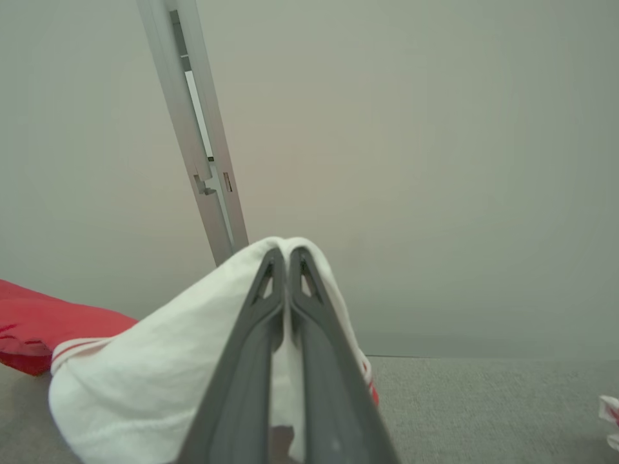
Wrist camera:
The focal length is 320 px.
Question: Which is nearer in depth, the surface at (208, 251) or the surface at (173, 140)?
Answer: The surface at (173, 140).

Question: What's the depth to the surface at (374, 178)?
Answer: 20.1 inches.

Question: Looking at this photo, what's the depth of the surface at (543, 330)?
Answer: 24.1 inches.

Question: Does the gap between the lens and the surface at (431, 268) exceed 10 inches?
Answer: Yes.

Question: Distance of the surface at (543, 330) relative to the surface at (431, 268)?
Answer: 9.8 inches.

